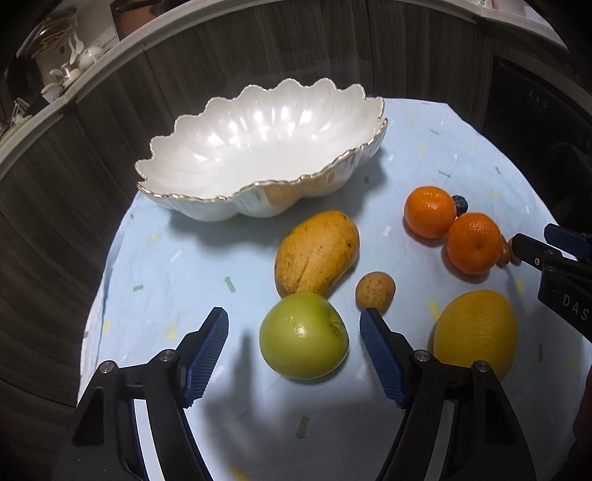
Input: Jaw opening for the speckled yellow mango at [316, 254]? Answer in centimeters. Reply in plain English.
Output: The real width of the speckled yellow mango at [316, 254] is roughly 4.6 centimeters.
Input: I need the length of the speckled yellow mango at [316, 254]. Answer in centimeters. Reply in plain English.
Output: Lengthwise, the speckled yellow mango at [316, 254] comes in at around 7.1 centimeters.
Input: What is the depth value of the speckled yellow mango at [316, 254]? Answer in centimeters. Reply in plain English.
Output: Along the camera's viewing axis, the speckled yellow mango at [316, 254] is 14.2 centimeters out.
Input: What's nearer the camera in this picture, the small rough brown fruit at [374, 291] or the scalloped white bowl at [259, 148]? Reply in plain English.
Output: Comparing the small rough brown fruit at [374, 291] with the scalloped white bowl at [259, 148], the nearer to the camera is the small rough brown fruit.
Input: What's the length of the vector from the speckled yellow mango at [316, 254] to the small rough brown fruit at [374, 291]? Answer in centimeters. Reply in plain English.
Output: The distance of the speckled yellow mango at [316, 254] from the small rough brown fruit at [374, 291] is about 4.3 centimeters.
